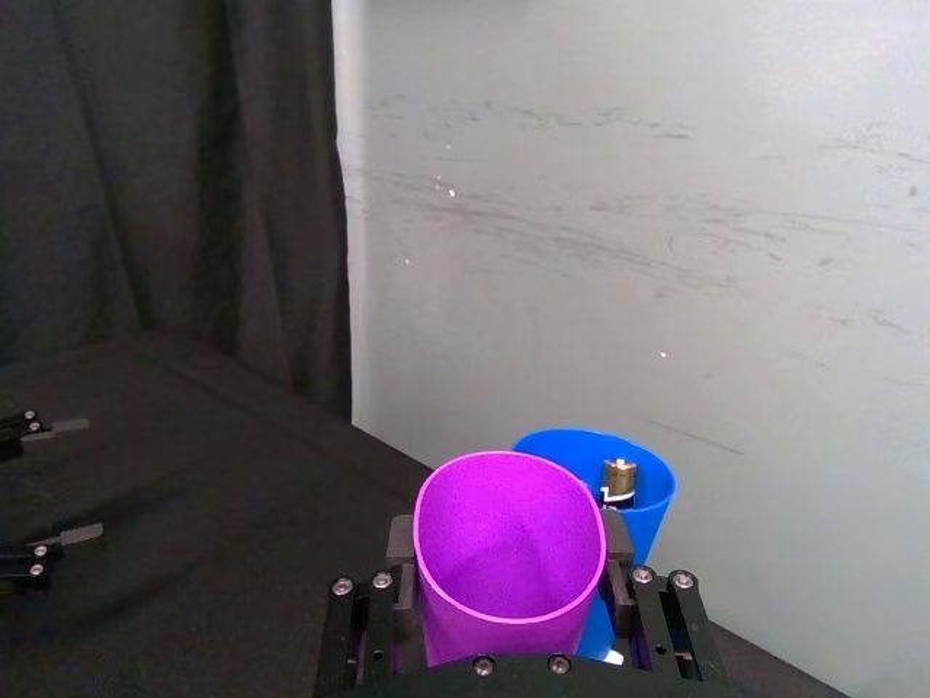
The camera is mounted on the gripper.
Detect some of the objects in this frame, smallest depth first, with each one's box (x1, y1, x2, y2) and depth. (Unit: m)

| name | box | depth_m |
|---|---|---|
| blue cup | [513, 428, 676, 659] | 0.254 |
| black curtain | [0, 0, 350, 416] | 0.719 |

